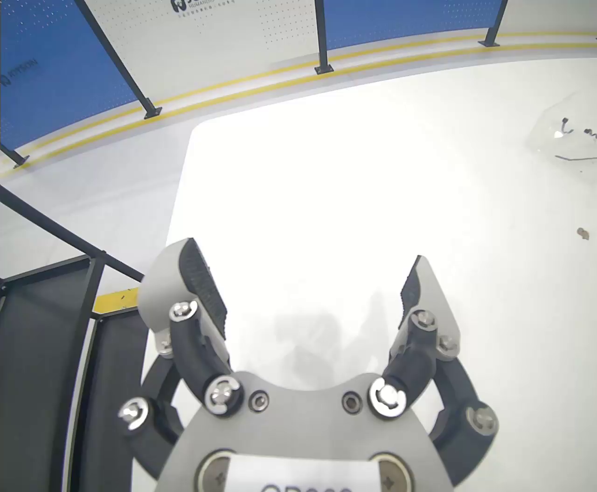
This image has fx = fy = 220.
**Quick one: depth of point (470, 190) in centimetres? Roughly is fine. Just the number.**
23

**distance from camera to point (94, 191) in centimetres? Roughly is fine. Just the number.**
122

**For this image, determine the depth of point (264, 298). [centimetres] Roughly is fine. Just the number.**
20

**Camera distance of point (364, 134) in centimetres? Roughly is fine. Just the number.**
31

**Find the depth of point (186, 247). [centimetres] Roughly is fine. Just the number.**
10

**How far does point (239, 180) lie from the point of view of this shot in centimetres? Roughly is fine. Just the number.**
29

